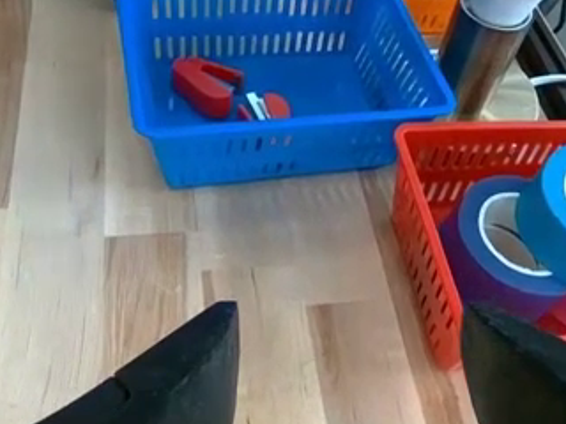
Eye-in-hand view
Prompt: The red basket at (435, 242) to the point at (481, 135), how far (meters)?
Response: 0.075

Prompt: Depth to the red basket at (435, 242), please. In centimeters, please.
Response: 23.1

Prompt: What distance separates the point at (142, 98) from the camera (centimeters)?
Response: 25.6

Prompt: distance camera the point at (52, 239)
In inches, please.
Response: 10.7

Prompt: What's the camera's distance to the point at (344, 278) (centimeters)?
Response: 28.1

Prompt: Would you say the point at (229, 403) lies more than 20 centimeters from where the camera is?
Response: No

